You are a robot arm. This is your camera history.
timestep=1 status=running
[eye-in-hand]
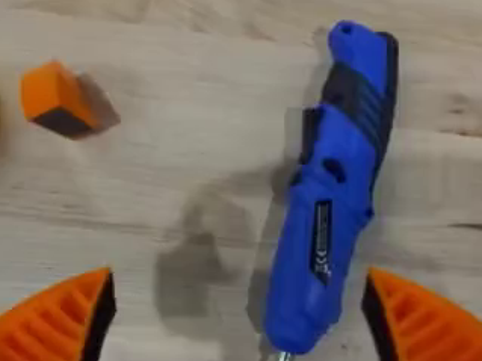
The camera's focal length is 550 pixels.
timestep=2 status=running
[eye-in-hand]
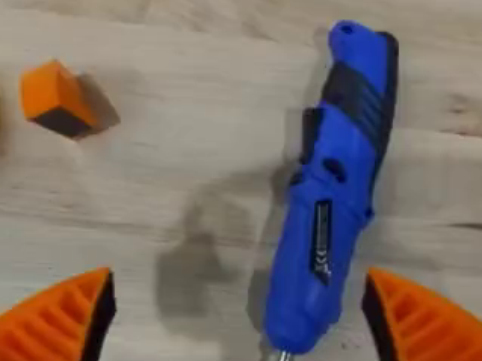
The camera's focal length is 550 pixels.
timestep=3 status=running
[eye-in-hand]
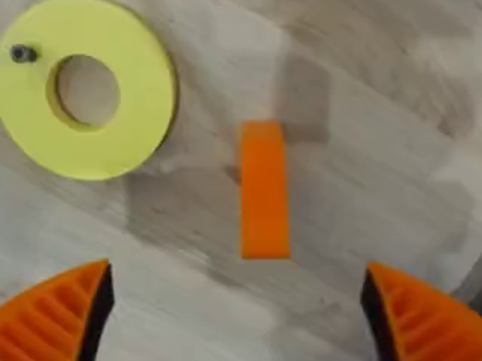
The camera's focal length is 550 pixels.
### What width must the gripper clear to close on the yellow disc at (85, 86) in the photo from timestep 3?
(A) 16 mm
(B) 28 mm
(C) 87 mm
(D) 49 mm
C

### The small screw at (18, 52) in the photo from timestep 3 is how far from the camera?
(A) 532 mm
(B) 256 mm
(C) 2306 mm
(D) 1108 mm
B

